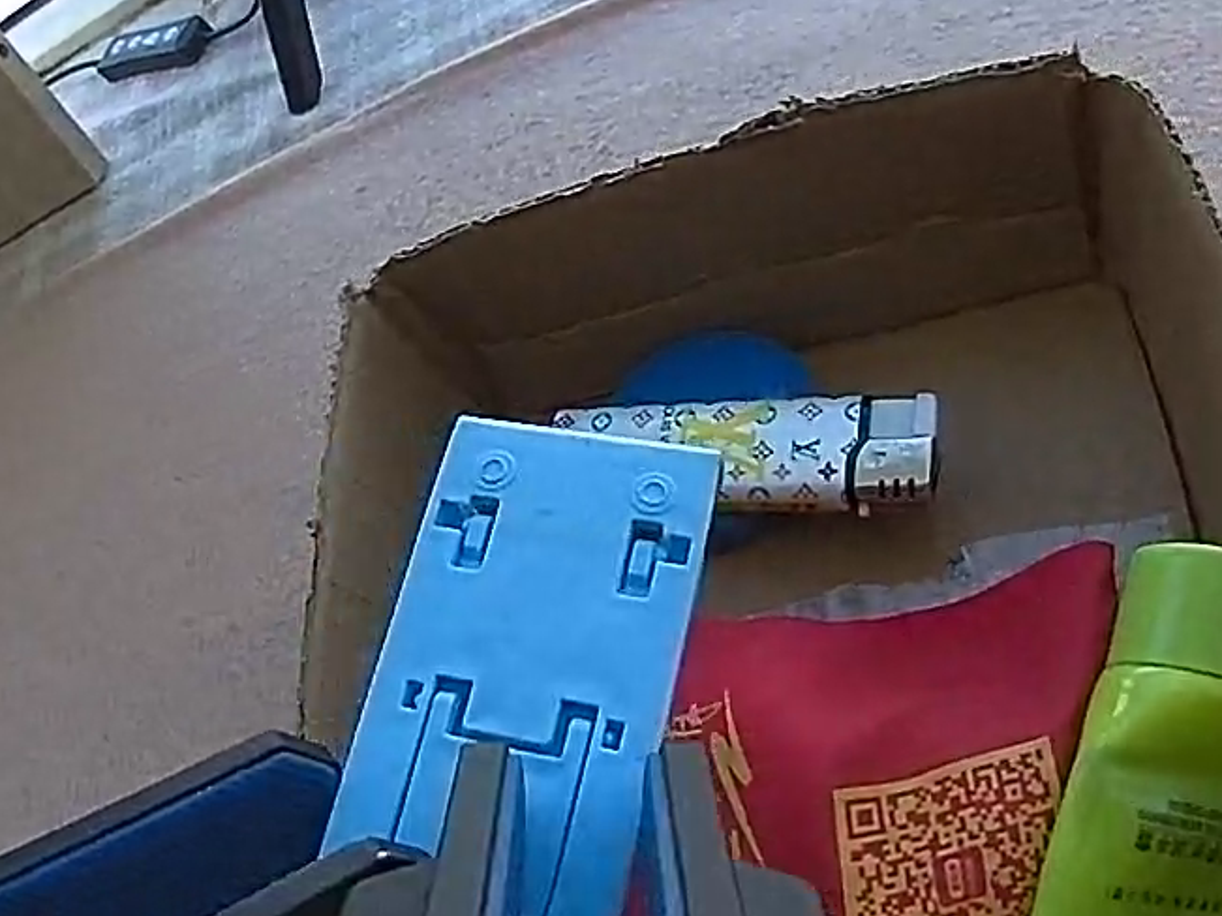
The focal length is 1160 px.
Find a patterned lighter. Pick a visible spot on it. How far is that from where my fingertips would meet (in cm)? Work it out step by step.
Where the fingertips would meet: pixel (582, 801), depth ~ 12.9 cm
Patterned lighter: pixel (757, 457), depth ~ 22.5 cm
Ahead = object depth - fingertip depth = 22.5 - 12.9 = 9.6 cm
Right of the fingertips ~ 3.5 cm
Down from the fingertips ~ -4.1 cm
Straight-line distance = sqrt(ahead**2 + right**2 + down**2) = sqrt(9.6**2 + 3.5**2 + (-4.1)**2) = 11.0 cm
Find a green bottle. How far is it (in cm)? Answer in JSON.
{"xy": [1160, 794], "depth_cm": 15.0}
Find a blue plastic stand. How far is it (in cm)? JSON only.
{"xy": [532, 663], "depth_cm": 13.8}
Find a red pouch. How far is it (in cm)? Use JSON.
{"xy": [916, 701], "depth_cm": 17.8}
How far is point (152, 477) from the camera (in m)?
0.35
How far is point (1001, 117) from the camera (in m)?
0.21
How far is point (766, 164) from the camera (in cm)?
22.4
